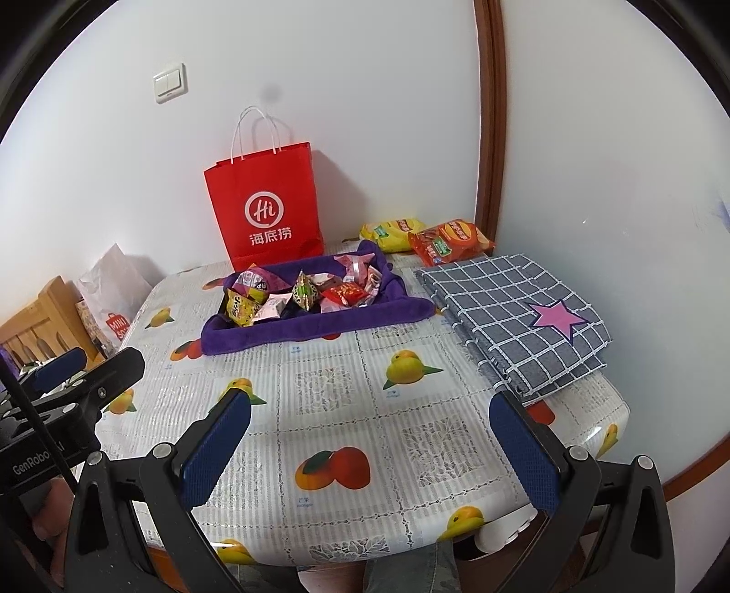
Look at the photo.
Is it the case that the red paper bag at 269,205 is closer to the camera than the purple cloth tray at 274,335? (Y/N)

N.

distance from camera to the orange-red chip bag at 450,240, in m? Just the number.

0.600

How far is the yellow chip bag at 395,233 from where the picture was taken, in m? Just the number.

0.650

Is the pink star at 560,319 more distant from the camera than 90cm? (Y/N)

N.

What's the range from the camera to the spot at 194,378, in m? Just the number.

0.377

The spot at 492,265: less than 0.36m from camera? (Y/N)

N.

